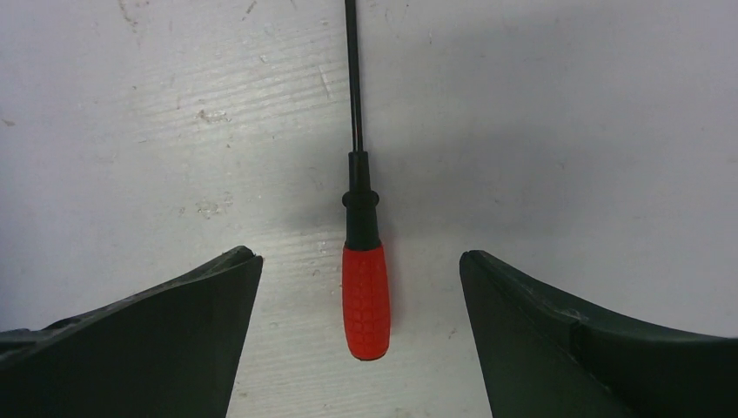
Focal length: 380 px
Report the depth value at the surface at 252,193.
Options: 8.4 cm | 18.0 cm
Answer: 18.0 cm
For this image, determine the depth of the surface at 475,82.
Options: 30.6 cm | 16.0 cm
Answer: 16.0 cm
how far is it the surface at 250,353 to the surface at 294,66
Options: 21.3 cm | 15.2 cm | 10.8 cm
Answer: 15.2 cm
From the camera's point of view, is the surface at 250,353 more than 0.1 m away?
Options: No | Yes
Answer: Yes
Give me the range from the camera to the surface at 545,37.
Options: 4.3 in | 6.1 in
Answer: 6.1 in
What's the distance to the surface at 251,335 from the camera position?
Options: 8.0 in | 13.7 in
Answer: 8.0 in
